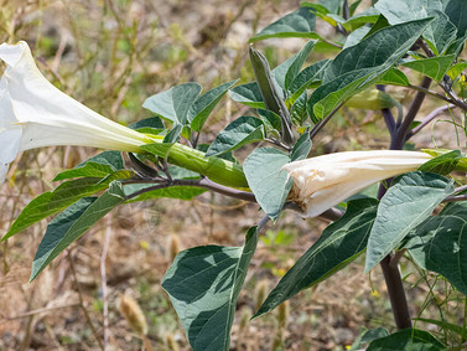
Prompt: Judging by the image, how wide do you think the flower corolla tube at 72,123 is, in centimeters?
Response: 7.0

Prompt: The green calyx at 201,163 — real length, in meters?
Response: 0.075

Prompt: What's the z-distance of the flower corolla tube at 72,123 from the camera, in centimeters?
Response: 64.9

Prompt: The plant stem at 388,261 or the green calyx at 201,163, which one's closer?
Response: green calyx

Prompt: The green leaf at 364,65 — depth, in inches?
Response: 24.9

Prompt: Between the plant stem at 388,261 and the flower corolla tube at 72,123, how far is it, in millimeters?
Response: 279

